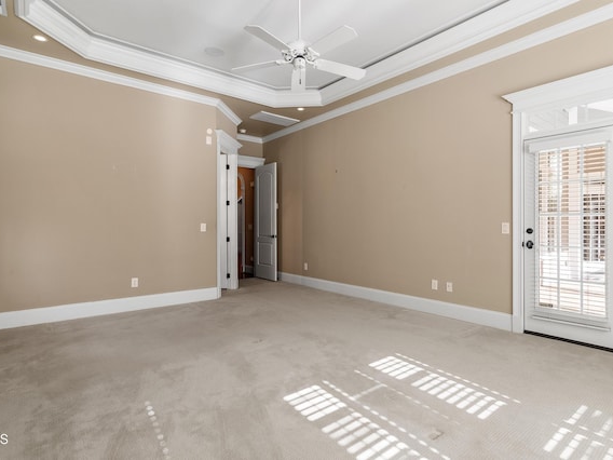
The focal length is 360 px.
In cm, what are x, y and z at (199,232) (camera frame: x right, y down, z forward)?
(-164, 4, 555)

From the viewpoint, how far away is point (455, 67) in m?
4.24

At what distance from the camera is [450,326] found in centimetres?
396

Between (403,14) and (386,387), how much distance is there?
3.50 meters

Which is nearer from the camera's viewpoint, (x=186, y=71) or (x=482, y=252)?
(x=482, y=252)

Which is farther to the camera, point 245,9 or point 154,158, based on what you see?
point 154,158

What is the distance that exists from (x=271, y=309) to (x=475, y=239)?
2732 millimetres

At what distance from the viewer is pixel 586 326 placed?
3237 millimetres

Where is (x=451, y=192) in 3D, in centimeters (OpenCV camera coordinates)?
(179, -46, 437)

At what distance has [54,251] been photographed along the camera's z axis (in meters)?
4.40

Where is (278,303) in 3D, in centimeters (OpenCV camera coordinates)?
(-39, 107, 519)

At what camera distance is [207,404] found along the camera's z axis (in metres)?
2.31

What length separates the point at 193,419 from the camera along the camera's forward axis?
2.13 meters

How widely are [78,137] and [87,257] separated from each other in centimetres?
150

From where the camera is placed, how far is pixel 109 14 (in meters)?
3.75

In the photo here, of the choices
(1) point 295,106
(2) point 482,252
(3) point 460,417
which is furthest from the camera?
(1) point 295,106

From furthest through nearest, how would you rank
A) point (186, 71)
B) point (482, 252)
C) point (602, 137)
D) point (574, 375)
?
point (186, 71), point (482, 252), point (602, 137), point (574, 375)

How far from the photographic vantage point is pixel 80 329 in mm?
3993

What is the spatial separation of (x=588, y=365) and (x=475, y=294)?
4.51 ft

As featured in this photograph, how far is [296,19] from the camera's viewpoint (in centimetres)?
374

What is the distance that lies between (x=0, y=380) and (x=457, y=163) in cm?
477

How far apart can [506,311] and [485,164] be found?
1649 millimetres
